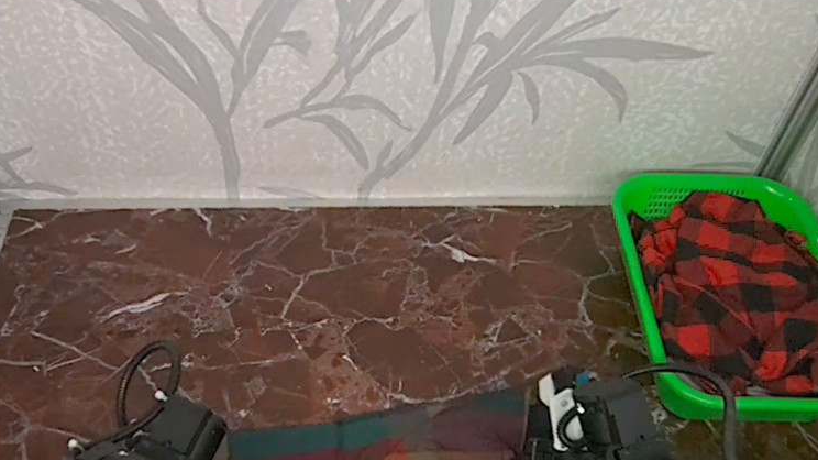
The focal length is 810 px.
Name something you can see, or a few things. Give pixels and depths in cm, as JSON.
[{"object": "red black plaid shirt", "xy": [739, 295], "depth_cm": 103.1}]
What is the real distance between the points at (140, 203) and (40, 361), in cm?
32.2
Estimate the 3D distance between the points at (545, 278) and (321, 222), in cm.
34.1
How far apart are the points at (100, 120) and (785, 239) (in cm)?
97.3
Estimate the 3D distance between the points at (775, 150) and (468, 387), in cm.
59.3
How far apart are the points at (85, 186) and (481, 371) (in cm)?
67.8
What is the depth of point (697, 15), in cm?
105.7
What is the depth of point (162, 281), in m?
1.162
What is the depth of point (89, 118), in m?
1.172
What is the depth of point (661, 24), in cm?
106.5
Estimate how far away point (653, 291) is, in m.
1.016
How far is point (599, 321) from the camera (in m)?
1.110
